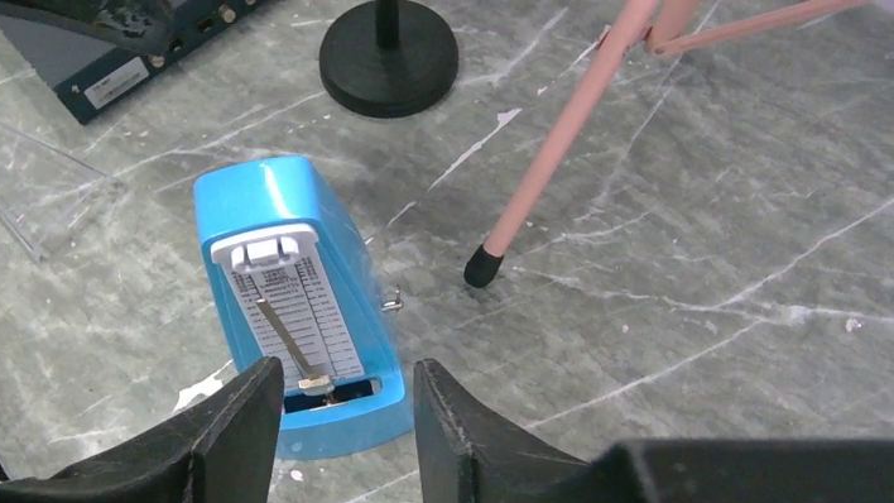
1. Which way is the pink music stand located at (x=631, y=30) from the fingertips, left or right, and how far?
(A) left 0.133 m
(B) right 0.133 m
(B)
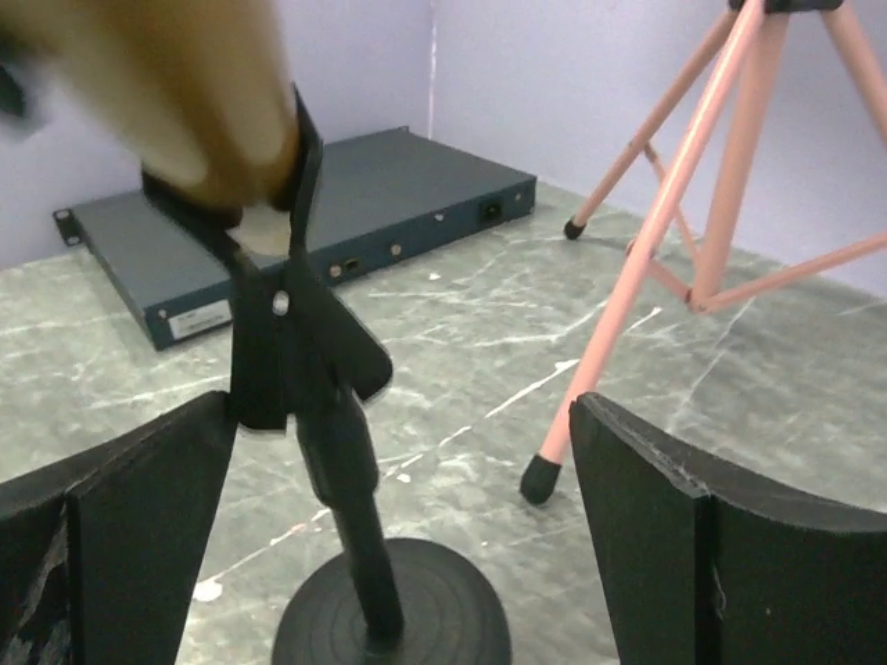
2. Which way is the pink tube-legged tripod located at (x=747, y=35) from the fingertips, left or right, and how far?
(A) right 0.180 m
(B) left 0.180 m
(A)
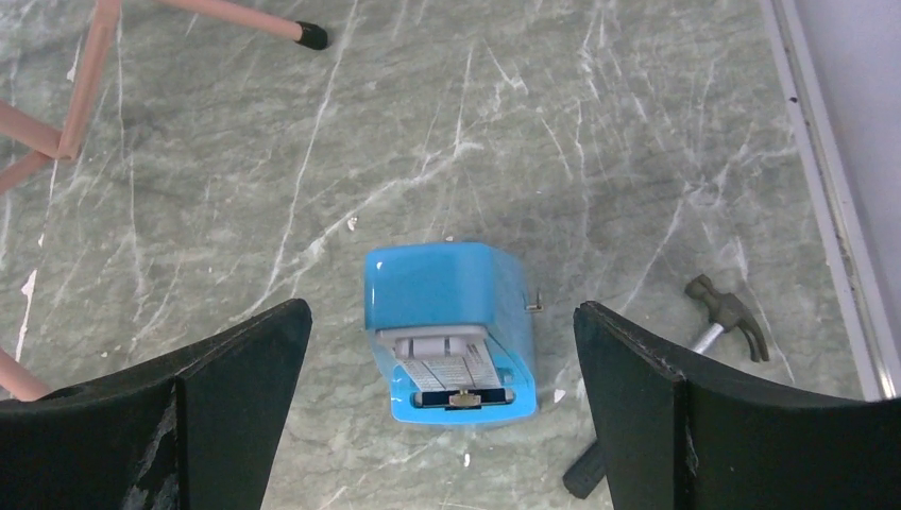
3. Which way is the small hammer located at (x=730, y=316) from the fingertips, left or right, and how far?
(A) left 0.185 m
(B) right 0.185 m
(B)
